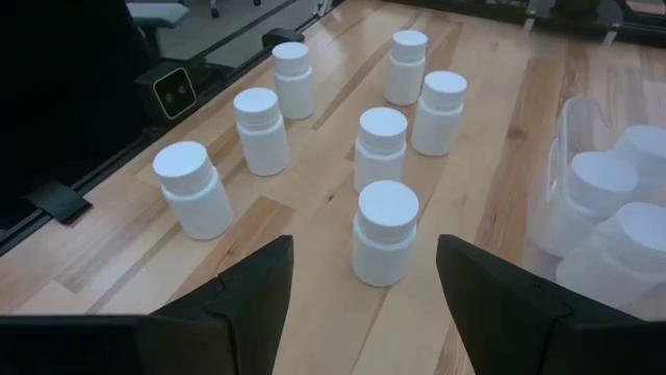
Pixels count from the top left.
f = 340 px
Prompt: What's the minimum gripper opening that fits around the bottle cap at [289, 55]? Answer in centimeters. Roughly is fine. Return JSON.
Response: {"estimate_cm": 4}

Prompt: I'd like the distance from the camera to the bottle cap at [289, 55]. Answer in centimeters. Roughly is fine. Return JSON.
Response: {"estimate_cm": 32}

